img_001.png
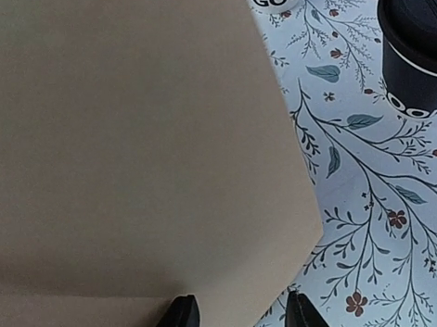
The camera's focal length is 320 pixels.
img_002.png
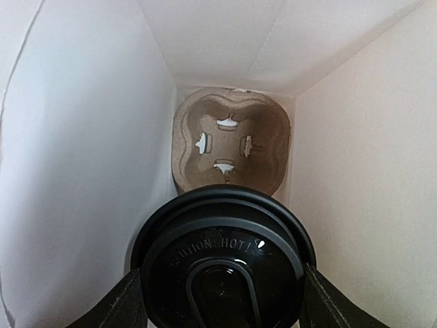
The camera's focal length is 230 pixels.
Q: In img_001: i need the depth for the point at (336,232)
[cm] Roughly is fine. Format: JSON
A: {"answer_cm": 24}
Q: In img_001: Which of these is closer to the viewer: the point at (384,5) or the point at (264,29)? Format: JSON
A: {"answer": "point at (384,5)"}
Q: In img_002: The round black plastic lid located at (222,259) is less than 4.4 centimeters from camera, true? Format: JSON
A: {"answer": false}
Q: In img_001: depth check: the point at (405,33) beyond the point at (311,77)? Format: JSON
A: {"answer": false}
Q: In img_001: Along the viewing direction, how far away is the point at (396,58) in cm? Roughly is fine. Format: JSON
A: {"answer_cm": 17}
